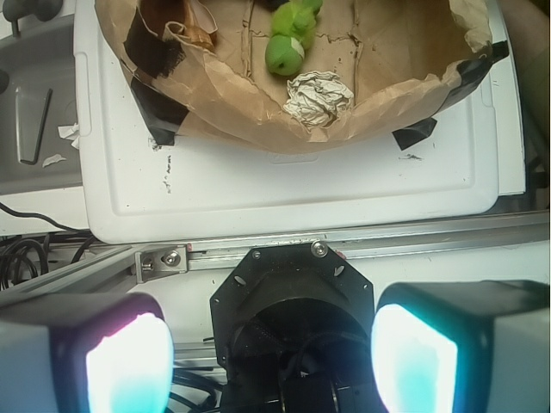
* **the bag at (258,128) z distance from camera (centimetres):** 16.0
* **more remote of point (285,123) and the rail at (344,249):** rail at (344,249)
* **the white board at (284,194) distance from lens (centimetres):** 27.6
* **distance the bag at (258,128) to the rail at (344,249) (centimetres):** 16.6
